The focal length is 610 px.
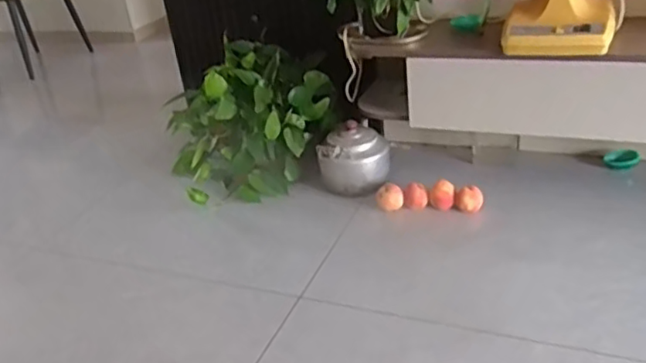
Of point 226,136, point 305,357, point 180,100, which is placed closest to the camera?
point 305,357

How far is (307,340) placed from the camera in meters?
1.227

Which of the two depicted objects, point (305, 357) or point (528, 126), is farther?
point (528, 126)

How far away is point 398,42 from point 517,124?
0.386 meters

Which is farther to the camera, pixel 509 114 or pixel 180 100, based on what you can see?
pixel 180 100

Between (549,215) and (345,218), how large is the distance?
19.95 inches

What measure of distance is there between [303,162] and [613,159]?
0.838 meters

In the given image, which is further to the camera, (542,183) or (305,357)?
(542,183)

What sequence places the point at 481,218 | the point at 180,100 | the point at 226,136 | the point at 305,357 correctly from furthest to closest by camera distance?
the point at 180,100, the point at 226,136, the point at 481,218, the point at 305,357

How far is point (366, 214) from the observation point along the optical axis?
160.8 cm

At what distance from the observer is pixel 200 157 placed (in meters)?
1.775

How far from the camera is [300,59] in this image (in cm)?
188.9

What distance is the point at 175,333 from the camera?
1.293 metres

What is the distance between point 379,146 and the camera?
166.9cm

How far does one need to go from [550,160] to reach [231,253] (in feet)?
2.952

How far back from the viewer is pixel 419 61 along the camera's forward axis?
60.06 inches

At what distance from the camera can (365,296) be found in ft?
4.415

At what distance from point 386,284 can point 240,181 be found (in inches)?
23.49

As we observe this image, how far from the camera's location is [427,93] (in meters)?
1.580

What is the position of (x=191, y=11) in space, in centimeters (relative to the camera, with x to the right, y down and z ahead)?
(-44.8, -57.8, 208.9)

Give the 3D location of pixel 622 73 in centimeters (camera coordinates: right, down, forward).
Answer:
(72.1, -26.0, 148.0)

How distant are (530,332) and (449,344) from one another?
0.187 meters

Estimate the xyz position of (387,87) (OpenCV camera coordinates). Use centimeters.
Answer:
(19.0, -27.6, 181.6)
